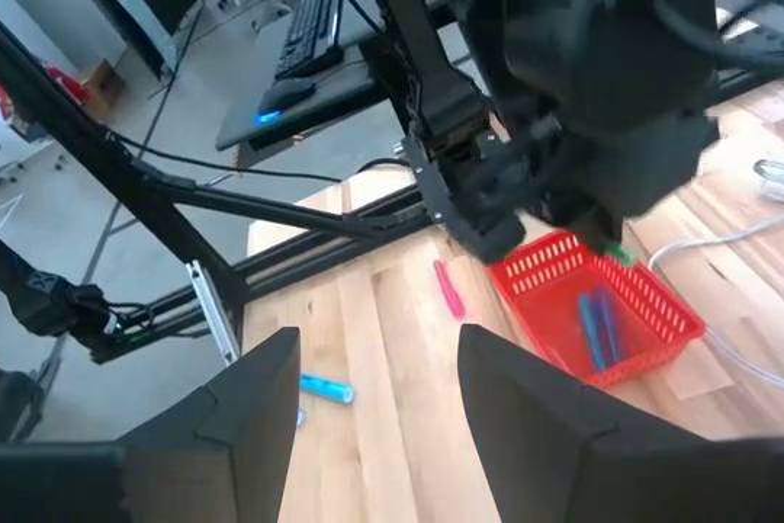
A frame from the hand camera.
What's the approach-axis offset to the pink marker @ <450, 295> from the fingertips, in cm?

39.7

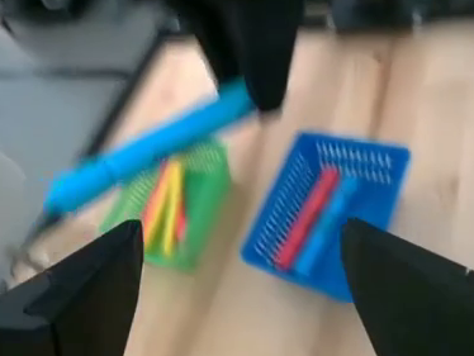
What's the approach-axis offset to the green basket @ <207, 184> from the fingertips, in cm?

31.9

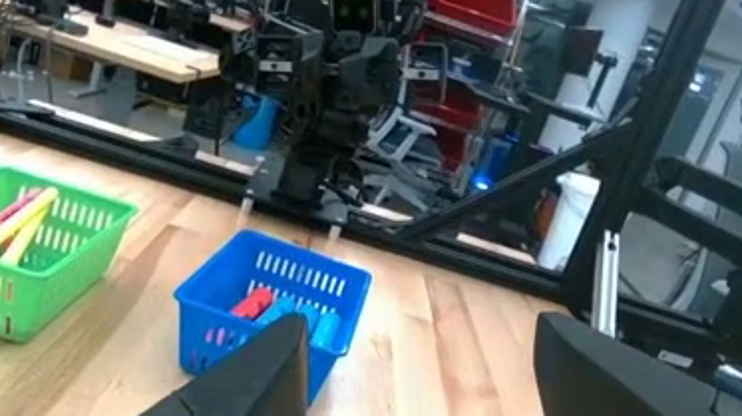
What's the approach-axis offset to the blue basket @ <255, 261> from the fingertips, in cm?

40.3

